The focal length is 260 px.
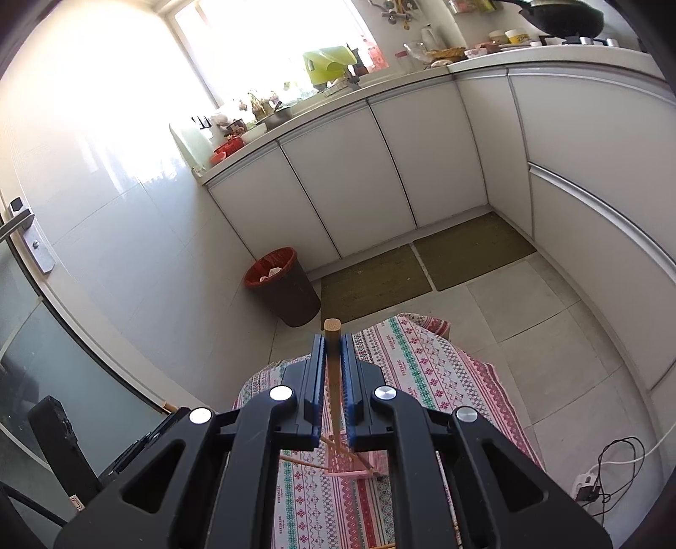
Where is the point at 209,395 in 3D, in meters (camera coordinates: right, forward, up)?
(-0.390, 0.690, -0.368)

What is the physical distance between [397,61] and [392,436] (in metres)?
1.704

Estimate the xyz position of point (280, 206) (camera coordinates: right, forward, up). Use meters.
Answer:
(-0.239, 1.124, 0.323)

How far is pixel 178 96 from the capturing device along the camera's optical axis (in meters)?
0.948

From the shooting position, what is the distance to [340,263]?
1329 mm

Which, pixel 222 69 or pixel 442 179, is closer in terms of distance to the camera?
pixel 442 179

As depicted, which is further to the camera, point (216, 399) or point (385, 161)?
point (385, 161)

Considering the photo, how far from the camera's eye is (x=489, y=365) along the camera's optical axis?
435 mm

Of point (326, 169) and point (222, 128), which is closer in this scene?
point (326, 169)

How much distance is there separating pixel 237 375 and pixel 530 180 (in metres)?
1.244

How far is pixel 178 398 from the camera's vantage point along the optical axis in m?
0.474

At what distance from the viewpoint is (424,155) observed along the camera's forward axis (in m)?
0.977

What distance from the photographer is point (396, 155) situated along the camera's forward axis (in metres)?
0.984

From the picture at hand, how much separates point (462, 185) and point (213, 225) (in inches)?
44.95

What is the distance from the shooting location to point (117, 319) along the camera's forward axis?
1.562 ft

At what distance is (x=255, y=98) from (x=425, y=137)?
1078 millimetres

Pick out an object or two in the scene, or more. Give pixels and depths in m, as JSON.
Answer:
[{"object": "pink holder", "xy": [353, 467], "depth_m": 0.317}]

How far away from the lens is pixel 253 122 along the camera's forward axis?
1.354 meters
